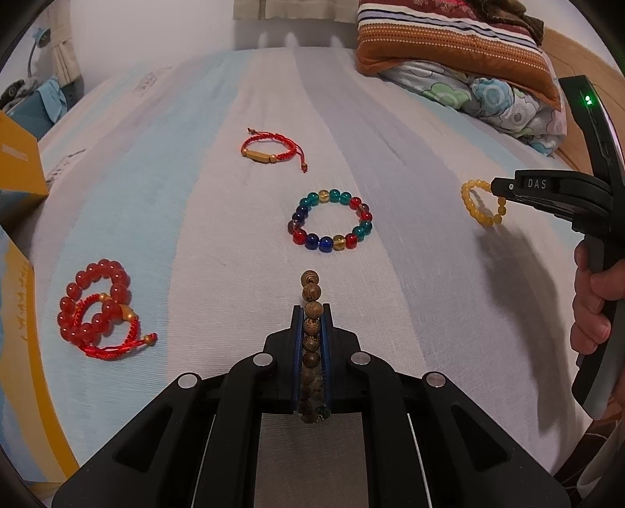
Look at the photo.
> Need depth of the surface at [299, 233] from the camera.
168 mm
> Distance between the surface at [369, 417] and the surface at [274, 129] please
324 mm
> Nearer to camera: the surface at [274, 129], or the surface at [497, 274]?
the surface at [497, 274]
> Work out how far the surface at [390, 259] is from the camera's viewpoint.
169 mm
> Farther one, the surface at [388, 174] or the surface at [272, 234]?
the surface at [388, 174]
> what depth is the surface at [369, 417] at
52 mm
